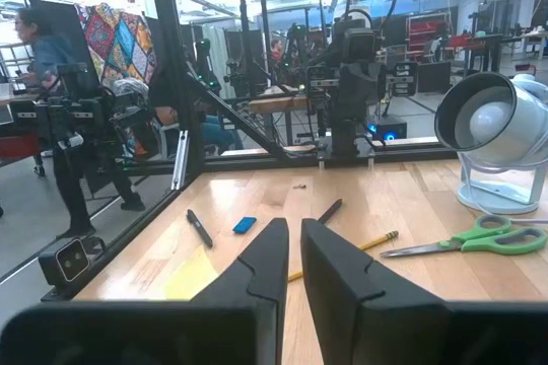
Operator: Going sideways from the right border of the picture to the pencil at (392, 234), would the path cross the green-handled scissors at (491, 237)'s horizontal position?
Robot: Yes
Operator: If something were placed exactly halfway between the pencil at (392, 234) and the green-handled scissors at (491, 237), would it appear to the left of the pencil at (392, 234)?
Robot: No
